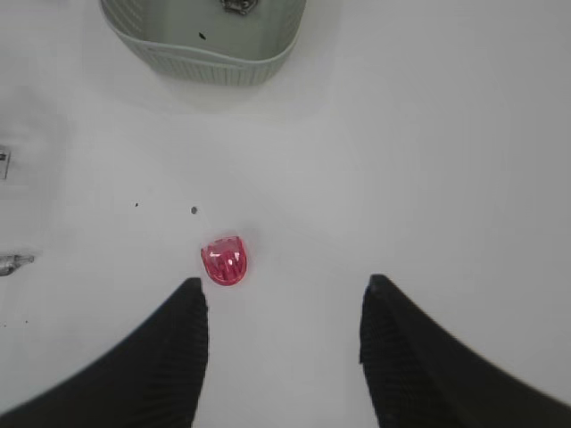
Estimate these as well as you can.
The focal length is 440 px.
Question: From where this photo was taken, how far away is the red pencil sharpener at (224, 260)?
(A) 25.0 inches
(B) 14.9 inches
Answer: B

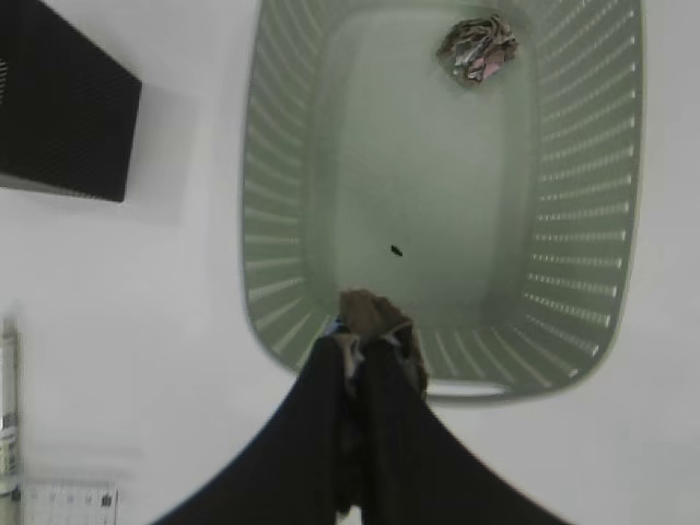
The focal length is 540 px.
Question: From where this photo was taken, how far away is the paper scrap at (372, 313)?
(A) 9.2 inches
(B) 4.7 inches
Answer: B

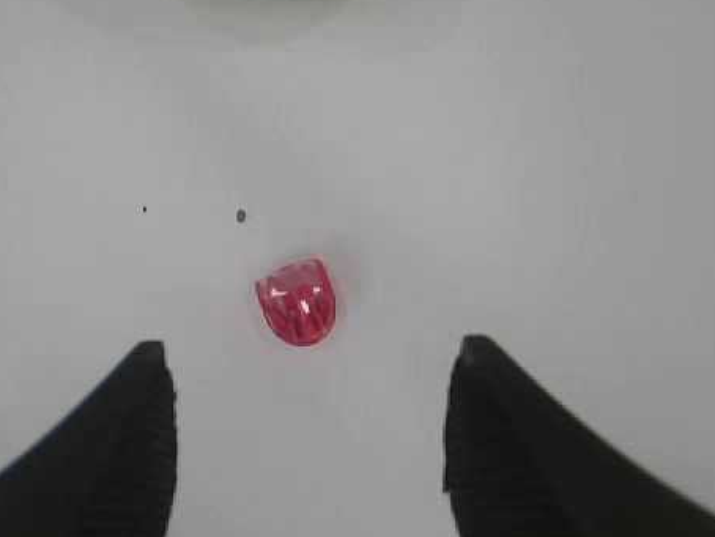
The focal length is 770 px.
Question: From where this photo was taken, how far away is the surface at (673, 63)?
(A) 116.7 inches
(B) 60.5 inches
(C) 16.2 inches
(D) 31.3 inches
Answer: C

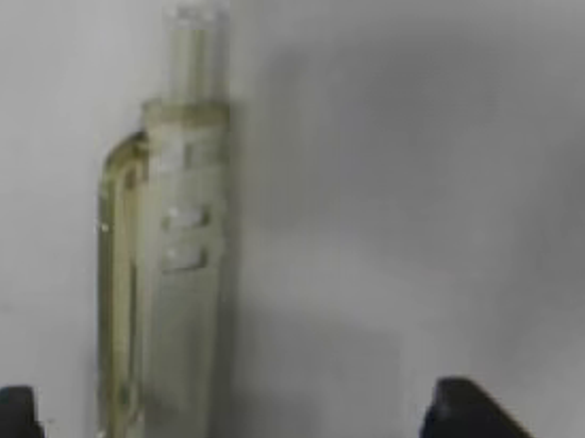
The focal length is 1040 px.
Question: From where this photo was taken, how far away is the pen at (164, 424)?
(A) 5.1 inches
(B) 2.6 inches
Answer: A

